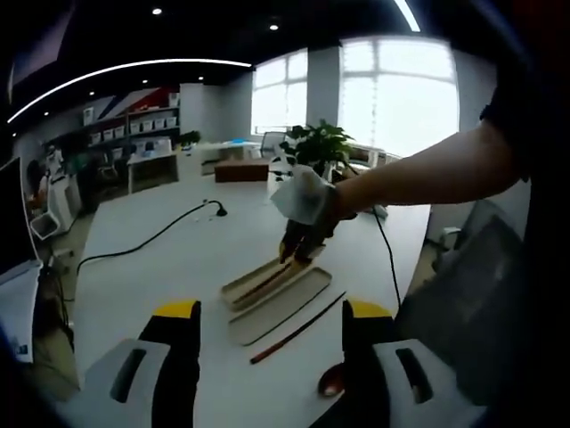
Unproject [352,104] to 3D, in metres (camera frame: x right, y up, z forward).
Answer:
(1.141, 1.671, 2.319)

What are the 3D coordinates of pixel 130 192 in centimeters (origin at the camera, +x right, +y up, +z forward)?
(-245.5, 39.6, 245.2)

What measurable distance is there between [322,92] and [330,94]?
6.42 inches

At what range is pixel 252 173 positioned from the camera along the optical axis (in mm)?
1021

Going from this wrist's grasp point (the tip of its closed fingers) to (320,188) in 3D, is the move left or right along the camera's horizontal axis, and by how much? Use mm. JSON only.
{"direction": "right", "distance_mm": 58}

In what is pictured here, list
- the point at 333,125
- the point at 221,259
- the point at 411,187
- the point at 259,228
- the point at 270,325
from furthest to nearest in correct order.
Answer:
the point at 333,125 > the point at 259,228 > the point at 221,259 > the point at 270,325 > the point at 411,187

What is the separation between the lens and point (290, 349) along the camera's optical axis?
0.792 feet

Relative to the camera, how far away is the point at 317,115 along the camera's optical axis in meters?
2.799

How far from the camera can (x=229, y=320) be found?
0.935 ft

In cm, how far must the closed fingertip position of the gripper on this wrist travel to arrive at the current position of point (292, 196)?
14.6

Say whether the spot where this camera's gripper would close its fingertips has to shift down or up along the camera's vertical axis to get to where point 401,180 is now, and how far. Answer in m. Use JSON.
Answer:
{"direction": "up", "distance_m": 0.097}

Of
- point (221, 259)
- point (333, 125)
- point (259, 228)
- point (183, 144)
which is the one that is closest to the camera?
point (221, 259)

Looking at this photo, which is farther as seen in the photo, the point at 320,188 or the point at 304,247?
the point at 304,247

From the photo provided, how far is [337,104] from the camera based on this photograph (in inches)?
96.76

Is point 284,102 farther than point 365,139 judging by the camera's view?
Yes

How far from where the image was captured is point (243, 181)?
40.66 inches

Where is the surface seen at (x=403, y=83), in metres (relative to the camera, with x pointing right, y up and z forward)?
(1.680, 1.755, 1.595)

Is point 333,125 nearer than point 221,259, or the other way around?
point 221,259

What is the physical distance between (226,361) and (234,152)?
12.671ft

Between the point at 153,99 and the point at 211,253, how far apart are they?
5.887 meters

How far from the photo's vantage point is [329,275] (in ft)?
1.290

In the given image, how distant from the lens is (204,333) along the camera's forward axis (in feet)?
0.838

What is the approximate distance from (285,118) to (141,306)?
12.861ft

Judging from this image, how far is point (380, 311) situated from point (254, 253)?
403 mm

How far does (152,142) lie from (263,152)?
11.533 feet

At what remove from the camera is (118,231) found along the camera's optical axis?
1.654 feet

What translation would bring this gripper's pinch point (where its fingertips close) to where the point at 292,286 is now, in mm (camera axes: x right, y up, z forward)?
(35, -95, 244)
